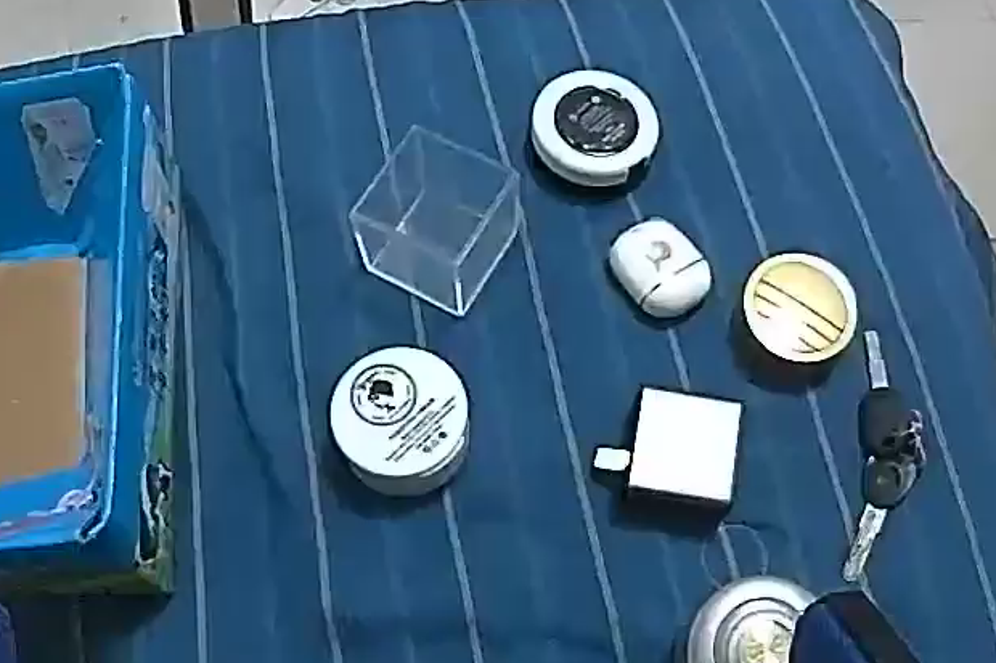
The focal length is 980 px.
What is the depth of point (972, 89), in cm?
142.2
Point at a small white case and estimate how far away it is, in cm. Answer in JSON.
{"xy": [657, 267], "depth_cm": 51.7}
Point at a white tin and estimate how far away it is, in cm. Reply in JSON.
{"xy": [400, 423], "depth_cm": 48.6}
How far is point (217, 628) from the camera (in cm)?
47.1
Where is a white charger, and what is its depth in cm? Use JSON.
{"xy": [677, 455], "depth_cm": 47.2}
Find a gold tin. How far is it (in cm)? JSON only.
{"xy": [797, 310], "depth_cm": 49.8}
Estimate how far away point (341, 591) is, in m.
0.47
